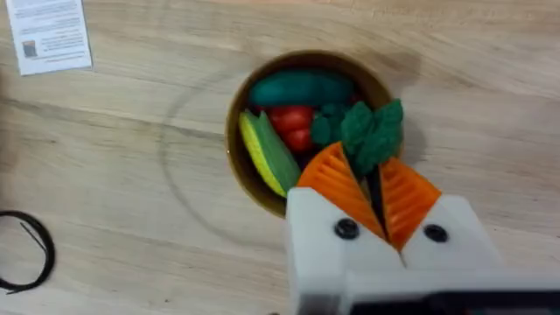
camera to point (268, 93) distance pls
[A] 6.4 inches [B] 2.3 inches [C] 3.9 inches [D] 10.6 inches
D

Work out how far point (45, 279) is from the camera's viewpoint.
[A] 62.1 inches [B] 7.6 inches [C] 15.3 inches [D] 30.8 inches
C

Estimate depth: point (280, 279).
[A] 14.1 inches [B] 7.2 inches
A

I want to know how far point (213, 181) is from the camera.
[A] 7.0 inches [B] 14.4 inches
B

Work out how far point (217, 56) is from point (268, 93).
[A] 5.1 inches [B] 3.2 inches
A

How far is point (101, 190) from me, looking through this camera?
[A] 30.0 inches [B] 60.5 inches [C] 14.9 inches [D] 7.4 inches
C

